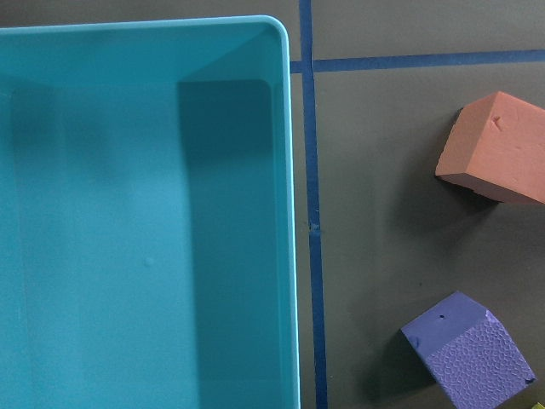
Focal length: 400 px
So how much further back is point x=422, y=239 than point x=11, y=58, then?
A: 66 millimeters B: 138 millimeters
A

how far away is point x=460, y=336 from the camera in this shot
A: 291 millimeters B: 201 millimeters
A

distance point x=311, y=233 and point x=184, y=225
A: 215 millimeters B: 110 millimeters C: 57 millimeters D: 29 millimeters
B

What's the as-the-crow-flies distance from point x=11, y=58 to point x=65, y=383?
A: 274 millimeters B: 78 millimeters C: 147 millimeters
A

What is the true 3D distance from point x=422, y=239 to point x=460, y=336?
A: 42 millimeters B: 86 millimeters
B

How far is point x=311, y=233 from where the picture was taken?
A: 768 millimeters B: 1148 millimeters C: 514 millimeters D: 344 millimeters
D

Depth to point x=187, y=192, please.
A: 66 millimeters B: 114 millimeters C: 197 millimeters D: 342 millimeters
D

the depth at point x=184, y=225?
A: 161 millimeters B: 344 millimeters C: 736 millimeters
B

